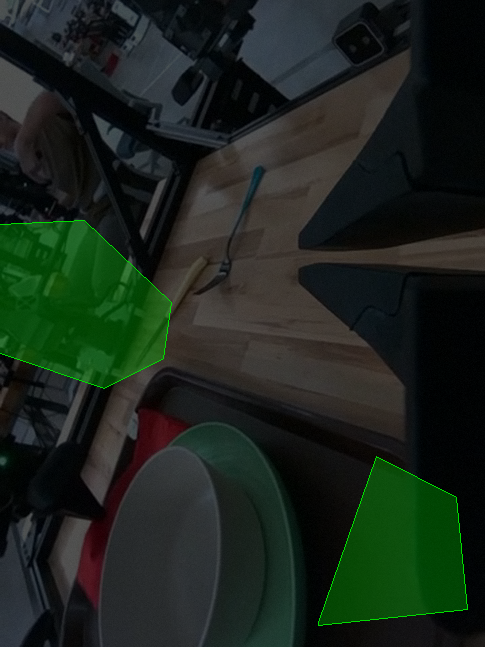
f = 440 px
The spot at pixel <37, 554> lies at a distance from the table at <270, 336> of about 572 mm.
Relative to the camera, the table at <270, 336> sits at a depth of 450 mm.
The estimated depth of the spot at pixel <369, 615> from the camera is 274 mm.
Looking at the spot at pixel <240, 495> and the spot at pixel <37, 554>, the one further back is the spot at pixel <37, 554>.
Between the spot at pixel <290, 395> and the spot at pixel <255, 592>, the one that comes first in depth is the spot at pixel <255, 592>.
